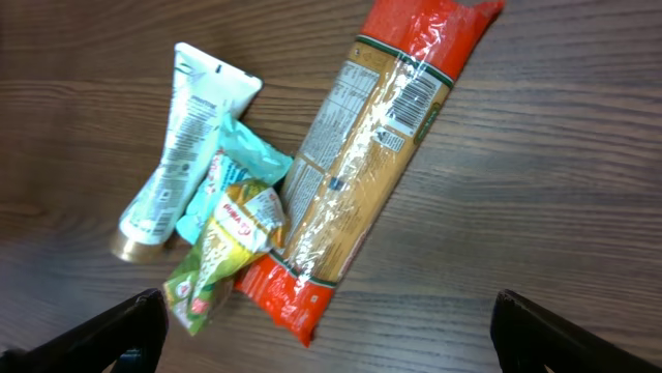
If the barcode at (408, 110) rolls and bumps the tube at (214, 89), does the tube get pushed right or left as the camera sees it?
Answer: left
Reading the objects left to right like words in a sentence, does the orange-ended packet at (419, 36) come before or after the tube?
Answer: after
